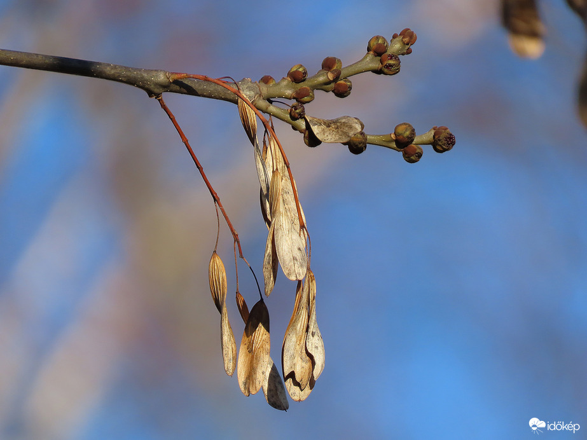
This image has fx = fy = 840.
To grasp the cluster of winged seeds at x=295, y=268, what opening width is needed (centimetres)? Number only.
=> 3.1
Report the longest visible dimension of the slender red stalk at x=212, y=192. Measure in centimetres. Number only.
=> 6.8
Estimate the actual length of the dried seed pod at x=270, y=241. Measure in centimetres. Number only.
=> 3.7
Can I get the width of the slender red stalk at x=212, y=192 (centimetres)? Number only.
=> 0.2
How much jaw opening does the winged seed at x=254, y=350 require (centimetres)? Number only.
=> 0.9
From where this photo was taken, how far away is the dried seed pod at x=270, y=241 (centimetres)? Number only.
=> 24.4
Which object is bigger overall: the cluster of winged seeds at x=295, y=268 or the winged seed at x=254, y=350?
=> cluster of winged seeds
